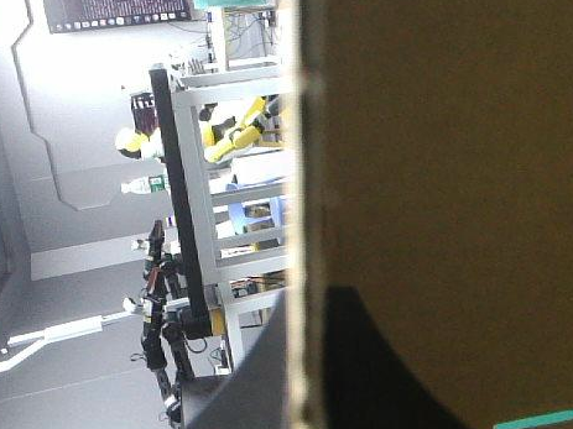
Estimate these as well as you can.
Relative to the camera, is the spot at (256, 163) nearer than the spot at (281, 392)?

No.

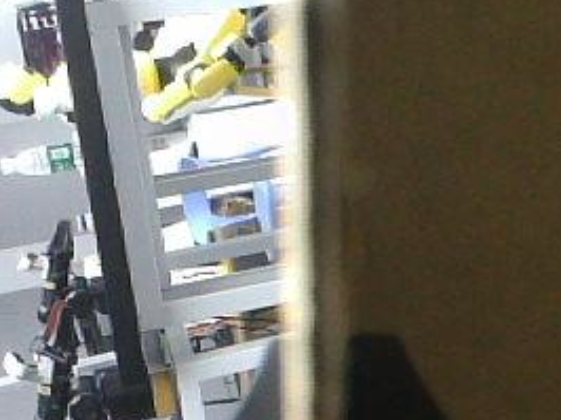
Relative to the camera, is the spot at (169, 383) nearer than the spot at (230, 220)?

Yes.

